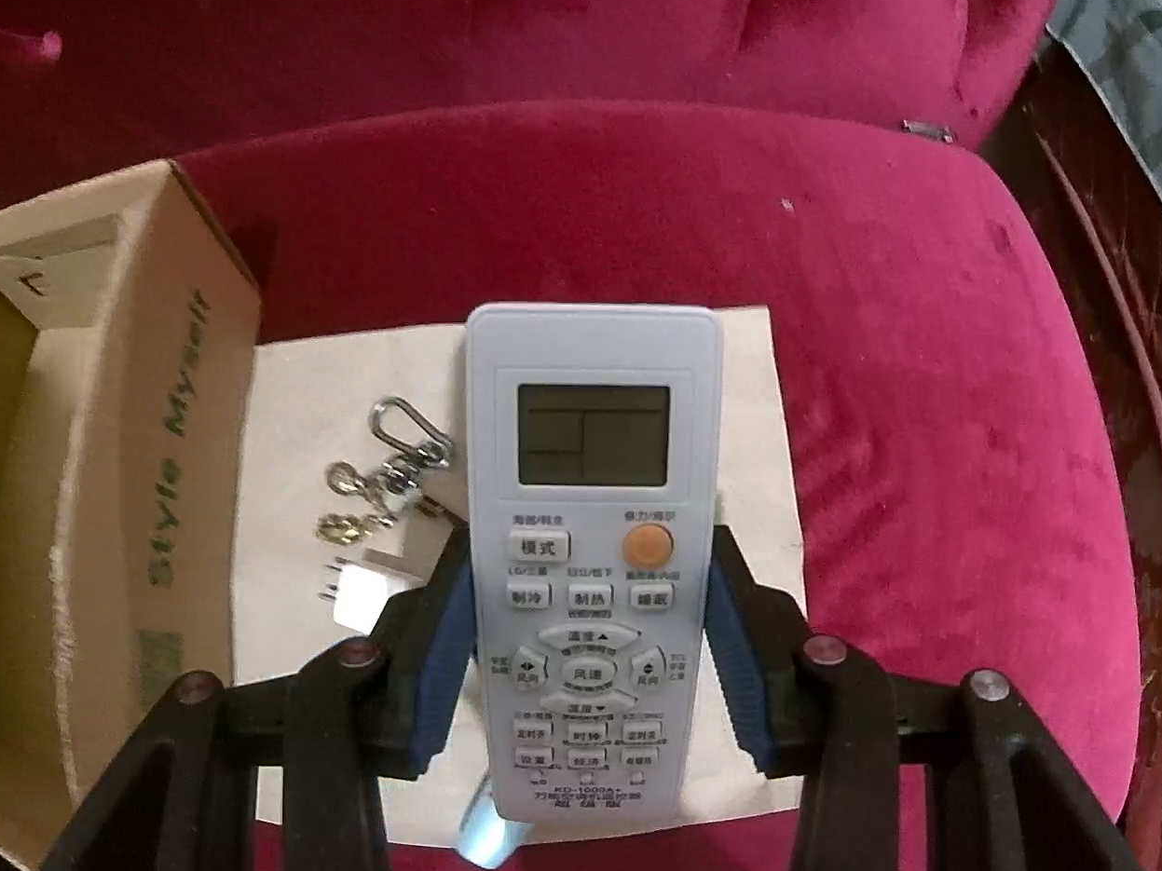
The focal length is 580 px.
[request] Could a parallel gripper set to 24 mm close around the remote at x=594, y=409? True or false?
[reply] false
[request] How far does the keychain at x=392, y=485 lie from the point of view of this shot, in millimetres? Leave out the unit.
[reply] 245
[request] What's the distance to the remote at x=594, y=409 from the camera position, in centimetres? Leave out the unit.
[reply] 10.2
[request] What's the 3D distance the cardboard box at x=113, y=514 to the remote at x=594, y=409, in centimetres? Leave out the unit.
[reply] 17.6
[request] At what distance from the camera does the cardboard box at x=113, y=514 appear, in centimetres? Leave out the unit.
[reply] 14.5
